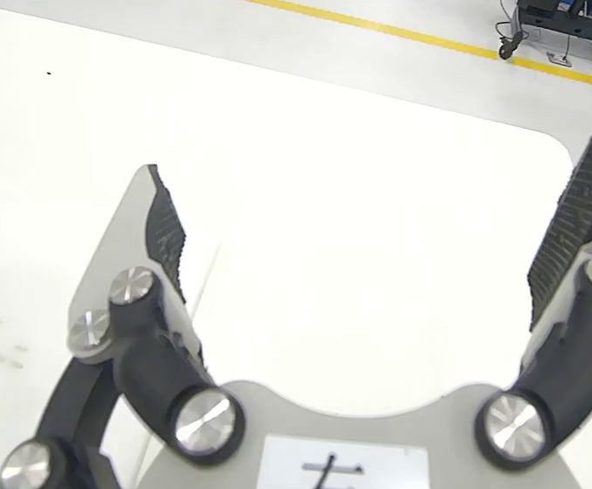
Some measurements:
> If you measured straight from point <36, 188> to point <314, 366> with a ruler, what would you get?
25.9 cm
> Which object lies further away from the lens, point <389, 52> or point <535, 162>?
Point <389, 52>
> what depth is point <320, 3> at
195.0 cm
